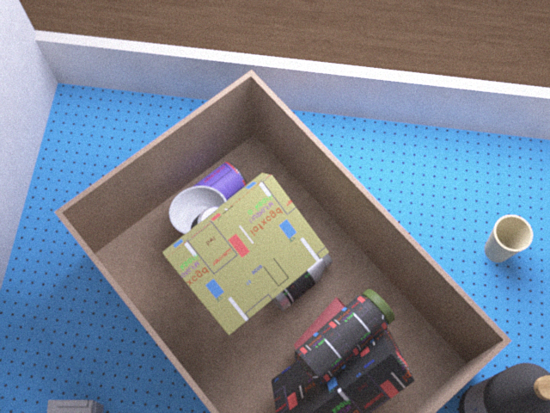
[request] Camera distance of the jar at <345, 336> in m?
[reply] 1.05 m.
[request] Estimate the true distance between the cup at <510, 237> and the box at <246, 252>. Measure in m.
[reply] 0.51 m.
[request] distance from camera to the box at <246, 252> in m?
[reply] 1.11 m.
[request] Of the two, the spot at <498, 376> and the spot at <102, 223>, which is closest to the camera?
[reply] The spot at <498, 376>.
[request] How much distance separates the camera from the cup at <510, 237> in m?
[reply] 1.30 m.
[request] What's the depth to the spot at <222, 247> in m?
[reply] 1.10 m.
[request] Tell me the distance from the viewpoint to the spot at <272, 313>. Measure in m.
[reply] 1.28 m.
